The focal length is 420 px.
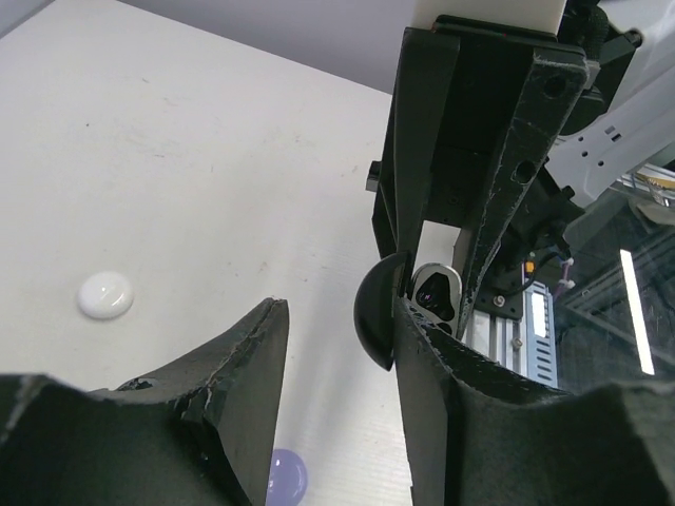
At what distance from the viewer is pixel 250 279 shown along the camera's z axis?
46.5 centimetres

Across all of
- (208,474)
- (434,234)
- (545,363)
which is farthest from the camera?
(434,234)

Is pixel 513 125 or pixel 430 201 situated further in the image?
pixel 430 201

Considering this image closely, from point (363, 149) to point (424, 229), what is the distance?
15.7 centimetres

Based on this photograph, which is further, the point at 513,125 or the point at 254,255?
the point at 254,255

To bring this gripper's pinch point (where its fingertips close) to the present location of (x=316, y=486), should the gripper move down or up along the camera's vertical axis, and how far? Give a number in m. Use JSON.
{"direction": "down", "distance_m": 0.189}

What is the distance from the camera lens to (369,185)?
24.5 cm

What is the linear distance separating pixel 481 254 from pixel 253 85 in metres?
0.574

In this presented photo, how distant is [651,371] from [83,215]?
0.718 meters

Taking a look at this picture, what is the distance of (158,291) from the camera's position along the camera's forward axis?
1.425ft

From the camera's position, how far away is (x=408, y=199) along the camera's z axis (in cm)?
17.6

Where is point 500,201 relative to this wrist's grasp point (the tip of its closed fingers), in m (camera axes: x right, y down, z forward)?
(0.067, -0.041, 0.021)

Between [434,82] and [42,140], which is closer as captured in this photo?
[434,82]

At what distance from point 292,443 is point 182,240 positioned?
25.1 centimetres

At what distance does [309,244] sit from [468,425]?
45.2cm

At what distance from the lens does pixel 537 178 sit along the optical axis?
444 mm

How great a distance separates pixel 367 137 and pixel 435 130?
0.484 m

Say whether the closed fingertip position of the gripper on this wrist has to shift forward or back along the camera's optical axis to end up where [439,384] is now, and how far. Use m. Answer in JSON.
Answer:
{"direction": "back", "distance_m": 0.071}

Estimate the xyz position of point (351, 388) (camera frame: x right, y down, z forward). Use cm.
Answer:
(1.4, 13.5, 42.6)

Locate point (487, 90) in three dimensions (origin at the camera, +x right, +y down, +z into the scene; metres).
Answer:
(0.062, -0.069, 0.170)

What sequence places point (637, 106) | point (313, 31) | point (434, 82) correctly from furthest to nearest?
1. point (313, 31)
2. point (637, 106)
3. point (434, 82)

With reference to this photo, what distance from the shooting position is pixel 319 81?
684 millimetres

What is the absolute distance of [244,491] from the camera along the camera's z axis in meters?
0.092

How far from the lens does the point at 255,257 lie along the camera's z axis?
0.482m

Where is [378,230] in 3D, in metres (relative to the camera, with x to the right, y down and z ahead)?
(0.022, -0.015, 0.227)

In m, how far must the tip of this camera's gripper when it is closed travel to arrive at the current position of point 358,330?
0.013

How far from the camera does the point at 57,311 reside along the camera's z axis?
40.1cm
